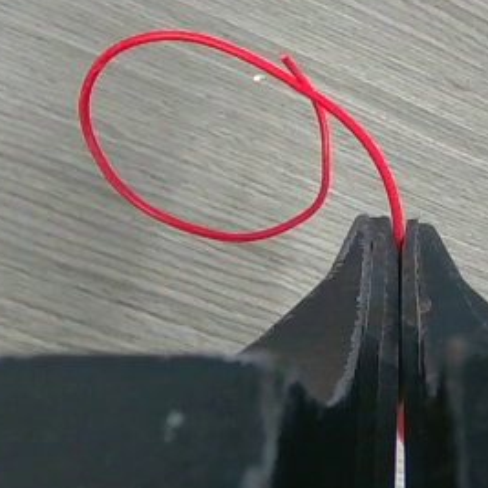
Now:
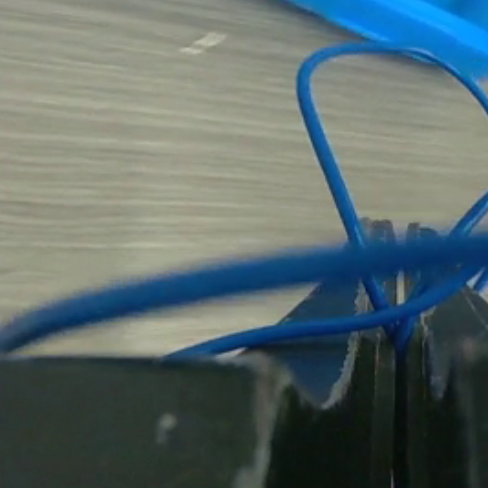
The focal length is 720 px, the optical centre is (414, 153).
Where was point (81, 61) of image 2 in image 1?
out of view
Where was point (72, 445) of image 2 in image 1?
on the gripper
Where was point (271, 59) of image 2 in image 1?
out of view
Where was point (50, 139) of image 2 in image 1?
out of view
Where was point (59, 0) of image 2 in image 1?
out of view
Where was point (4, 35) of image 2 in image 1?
out of view
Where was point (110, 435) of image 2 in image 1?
on the gripper
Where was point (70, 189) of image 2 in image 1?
out of view
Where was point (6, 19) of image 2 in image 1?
out of view
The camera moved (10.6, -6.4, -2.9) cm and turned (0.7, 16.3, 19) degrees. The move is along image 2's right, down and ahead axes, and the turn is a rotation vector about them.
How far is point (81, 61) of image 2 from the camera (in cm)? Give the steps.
In image 1: out of view, so can't triangulate
Depth: about 34.7 cm
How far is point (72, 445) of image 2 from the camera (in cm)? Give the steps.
In image 1: it moves with the camera, so can't triangulate
Depth: about 3.2 cm
